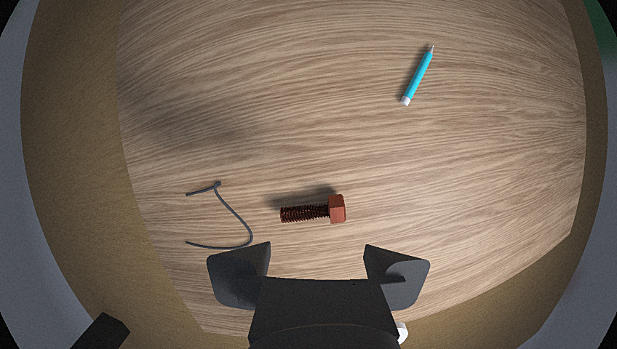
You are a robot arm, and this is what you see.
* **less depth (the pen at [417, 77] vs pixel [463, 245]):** pen at [417, 77]
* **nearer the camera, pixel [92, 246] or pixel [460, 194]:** pixel [460, 194]
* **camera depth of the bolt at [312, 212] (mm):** 230
